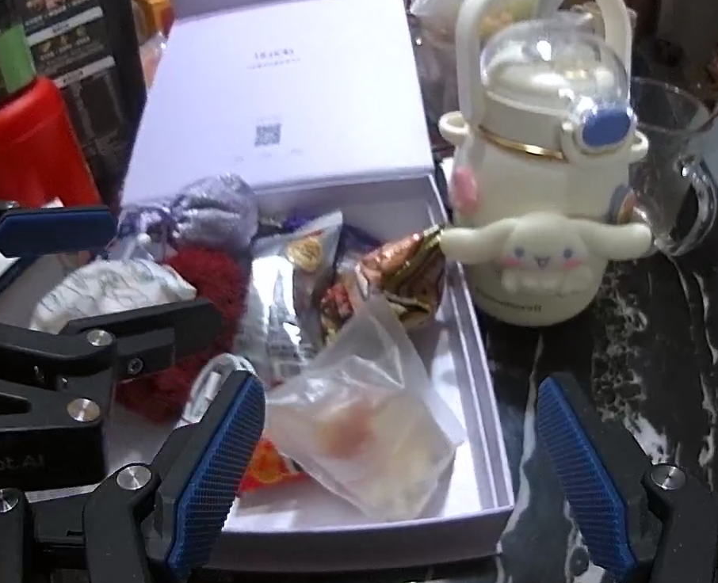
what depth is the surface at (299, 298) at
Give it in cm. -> Approximately 25.9 cm.
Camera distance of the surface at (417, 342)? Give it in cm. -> About 28.1 cm from the camera.
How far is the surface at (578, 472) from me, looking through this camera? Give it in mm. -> Somewhere near 88 mm.
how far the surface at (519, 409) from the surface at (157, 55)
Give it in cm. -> I get 52.8 cm.
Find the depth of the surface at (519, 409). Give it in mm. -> 244 mm from the camera.
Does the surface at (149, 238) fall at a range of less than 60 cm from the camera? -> Yep
